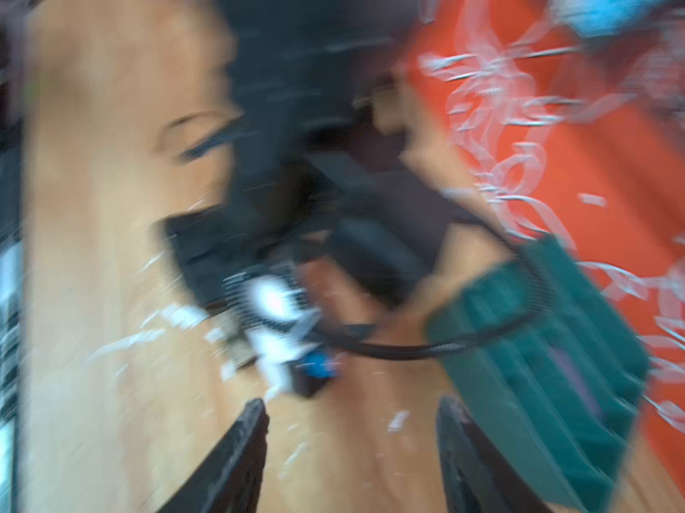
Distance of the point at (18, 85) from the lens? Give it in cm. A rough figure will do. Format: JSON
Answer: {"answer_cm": 33}
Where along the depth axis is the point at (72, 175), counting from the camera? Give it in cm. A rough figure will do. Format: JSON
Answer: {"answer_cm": 31}
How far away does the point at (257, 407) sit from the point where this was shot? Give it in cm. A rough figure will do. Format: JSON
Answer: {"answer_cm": 9}
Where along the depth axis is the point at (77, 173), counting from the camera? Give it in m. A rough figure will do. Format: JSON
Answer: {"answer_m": 0.31}
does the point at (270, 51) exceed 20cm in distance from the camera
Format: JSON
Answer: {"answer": false}
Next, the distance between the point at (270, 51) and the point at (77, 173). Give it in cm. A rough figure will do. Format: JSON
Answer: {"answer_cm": 34}
